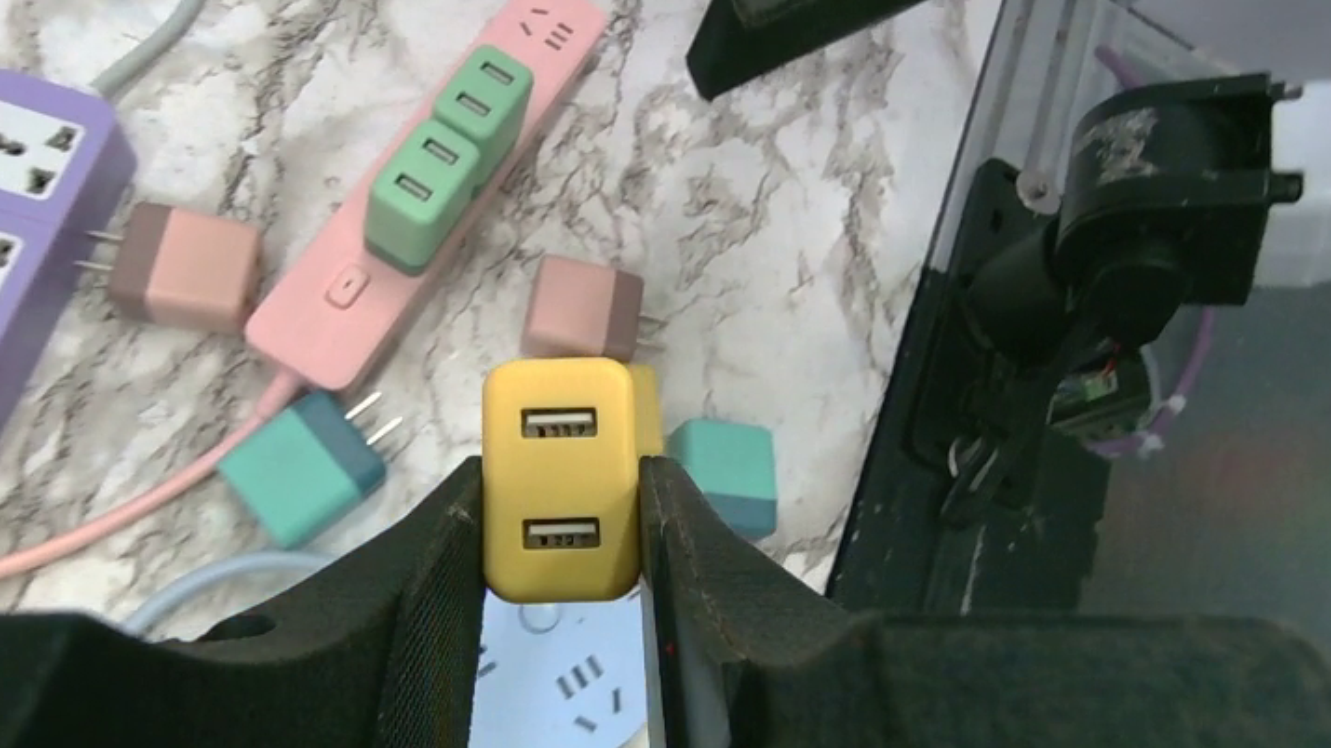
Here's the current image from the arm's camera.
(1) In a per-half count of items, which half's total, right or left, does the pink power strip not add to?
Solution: Right.
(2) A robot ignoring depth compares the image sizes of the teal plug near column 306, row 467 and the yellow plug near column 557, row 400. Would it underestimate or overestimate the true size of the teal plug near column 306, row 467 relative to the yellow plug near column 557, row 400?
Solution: Underestimate.
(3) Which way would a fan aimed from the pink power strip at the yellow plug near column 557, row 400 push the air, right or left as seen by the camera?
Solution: Right.
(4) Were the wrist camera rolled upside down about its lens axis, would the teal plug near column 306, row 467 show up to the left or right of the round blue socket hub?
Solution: Right.
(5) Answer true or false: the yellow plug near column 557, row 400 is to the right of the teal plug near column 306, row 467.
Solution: True.
